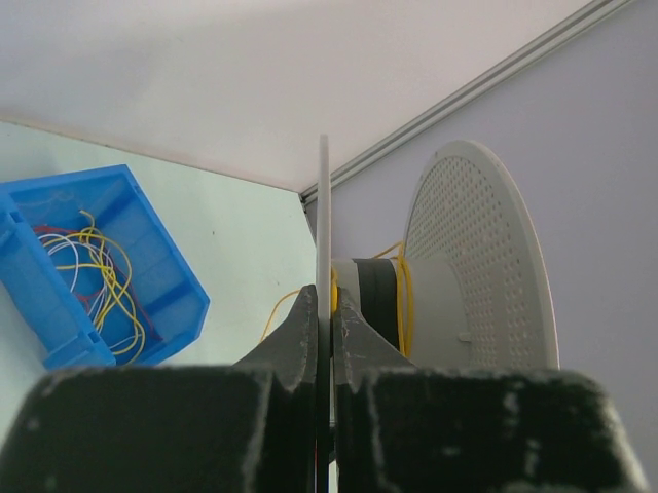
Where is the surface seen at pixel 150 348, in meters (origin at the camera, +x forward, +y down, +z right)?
(0.528, 0.131, -0.241)

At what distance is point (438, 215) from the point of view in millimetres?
199

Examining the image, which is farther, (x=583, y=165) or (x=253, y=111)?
(x=583, y=165)

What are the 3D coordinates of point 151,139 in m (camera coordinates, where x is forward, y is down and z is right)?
(0.658, -0.182, -0.298)

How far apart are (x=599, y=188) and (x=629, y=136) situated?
0.324 ft

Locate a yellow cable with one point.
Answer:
(404, 298)

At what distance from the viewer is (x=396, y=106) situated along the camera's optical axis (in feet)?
2.689

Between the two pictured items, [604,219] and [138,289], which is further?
[604,219]

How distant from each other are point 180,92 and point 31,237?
30.6 centimetres

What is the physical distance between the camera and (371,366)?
80 millimetres

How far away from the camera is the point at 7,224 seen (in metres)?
0.377

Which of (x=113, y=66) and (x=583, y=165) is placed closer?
(x=113, y=66)

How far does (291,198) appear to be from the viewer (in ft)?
3.229

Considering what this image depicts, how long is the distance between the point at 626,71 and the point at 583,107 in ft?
0.271

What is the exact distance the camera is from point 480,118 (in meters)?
0.839

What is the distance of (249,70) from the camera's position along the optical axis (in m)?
0.589

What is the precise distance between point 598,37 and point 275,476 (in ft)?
3.089

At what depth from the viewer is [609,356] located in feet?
2.293
